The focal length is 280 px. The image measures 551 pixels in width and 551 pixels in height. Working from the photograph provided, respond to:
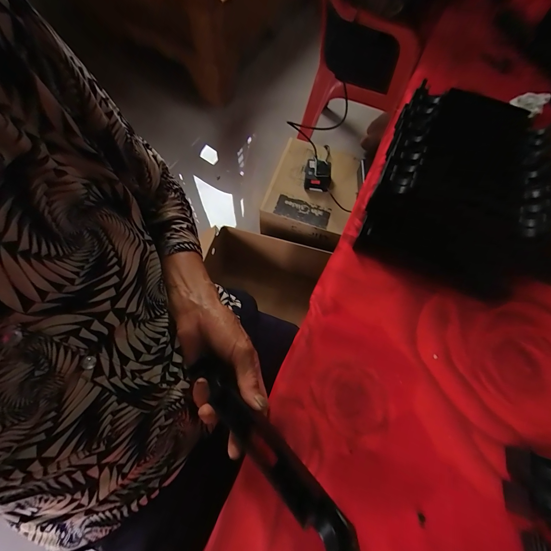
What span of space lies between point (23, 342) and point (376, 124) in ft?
4.164

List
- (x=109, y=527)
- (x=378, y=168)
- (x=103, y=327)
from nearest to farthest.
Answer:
1. (x=103, y=327)
2. (x=109, y=527)
3. (x=378, y=168)

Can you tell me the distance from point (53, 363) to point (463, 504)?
38.4 cm

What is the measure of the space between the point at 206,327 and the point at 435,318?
28.2 centimetres

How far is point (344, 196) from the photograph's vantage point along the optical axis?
0.866m

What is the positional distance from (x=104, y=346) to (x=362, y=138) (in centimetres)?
125.6

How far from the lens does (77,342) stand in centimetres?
21.9

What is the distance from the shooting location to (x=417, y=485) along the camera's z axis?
0.890ft

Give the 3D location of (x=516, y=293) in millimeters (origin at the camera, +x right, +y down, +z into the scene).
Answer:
(319, 24, 363)

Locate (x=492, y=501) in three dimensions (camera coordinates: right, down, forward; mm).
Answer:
(212, 220, 271)

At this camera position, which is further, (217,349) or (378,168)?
(378,168)

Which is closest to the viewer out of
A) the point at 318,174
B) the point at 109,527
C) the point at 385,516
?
the point at 385,516

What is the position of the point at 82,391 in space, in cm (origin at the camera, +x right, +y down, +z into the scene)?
(-16.6, 9.9, 24.2)

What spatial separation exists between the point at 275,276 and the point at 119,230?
0.653 m

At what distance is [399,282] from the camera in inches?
14.42

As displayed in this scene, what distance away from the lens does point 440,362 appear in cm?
33.1

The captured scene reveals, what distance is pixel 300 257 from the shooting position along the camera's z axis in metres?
0.800

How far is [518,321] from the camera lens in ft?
1.167

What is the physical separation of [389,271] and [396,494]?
0.794ft

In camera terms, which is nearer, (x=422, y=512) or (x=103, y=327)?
(x=103, y=327)

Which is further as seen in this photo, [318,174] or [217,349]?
[318,174]

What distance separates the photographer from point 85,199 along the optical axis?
0.212 meters

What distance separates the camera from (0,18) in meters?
0.149
